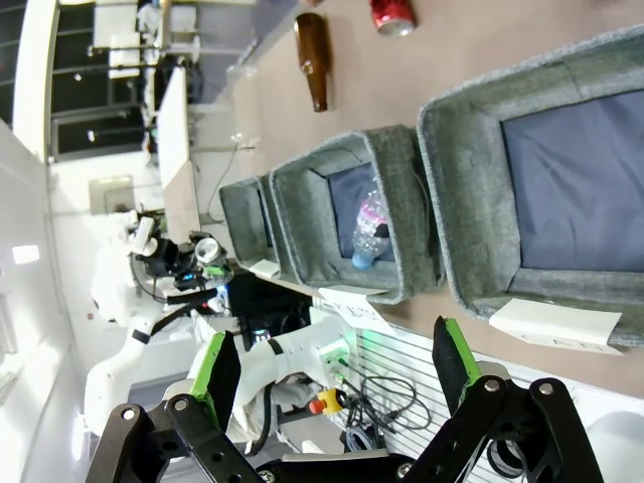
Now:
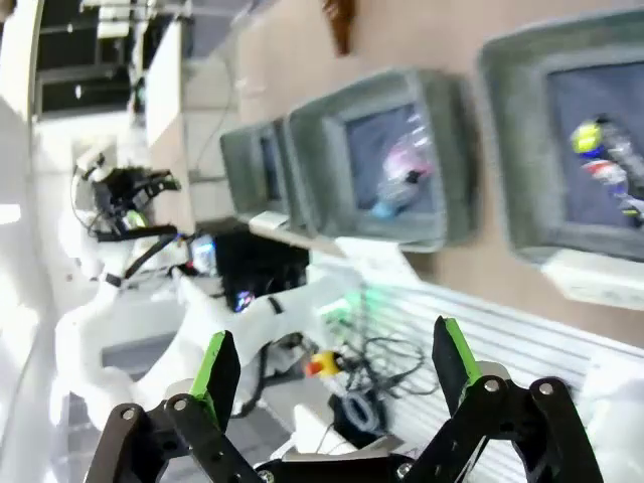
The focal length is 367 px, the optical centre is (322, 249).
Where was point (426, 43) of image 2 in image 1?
[391, 99]
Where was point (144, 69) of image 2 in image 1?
[155, 110]
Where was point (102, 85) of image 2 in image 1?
[115, 127]
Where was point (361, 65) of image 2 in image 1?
[339, 120]
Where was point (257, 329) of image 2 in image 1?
[259, 369]
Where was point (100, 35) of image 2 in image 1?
[111, 76]
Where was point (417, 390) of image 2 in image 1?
[412, 426]
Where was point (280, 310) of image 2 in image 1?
[280, 351]
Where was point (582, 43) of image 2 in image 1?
[525, 92]
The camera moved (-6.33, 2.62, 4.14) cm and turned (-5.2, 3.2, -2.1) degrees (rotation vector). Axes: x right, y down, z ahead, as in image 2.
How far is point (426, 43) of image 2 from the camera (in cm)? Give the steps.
Match in image 1: (391, 99)
Lens distortion: too large to triangulate
Estimated depth ≈ 44.8 cm
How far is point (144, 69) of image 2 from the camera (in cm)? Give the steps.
Match in image 1: (155, 110)
Lens distortion: too large to triangulate
Estimated depth ≈ 384.2 cm
